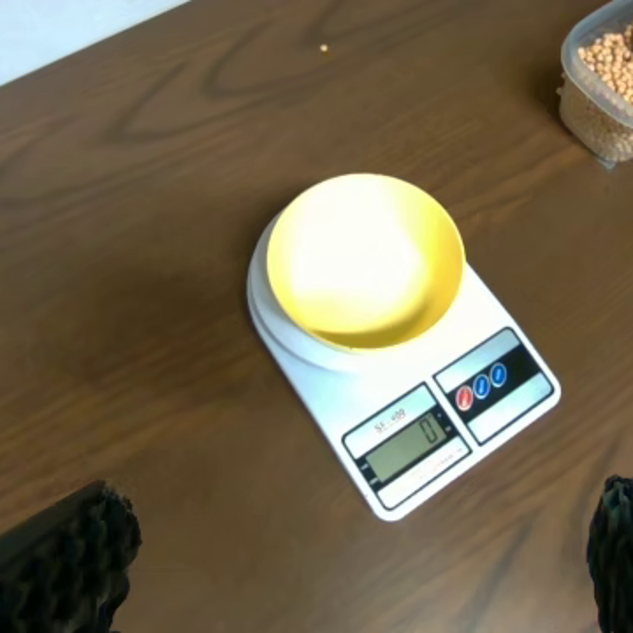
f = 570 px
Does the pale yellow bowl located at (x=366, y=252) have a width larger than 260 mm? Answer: No
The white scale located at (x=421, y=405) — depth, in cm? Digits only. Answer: 37.6
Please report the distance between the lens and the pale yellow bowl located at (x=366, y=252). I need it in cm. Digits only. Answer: 39.4
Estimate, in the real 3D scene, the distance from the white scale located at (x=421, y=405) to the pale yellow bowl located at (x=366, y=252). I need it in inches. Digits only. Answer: 4.3
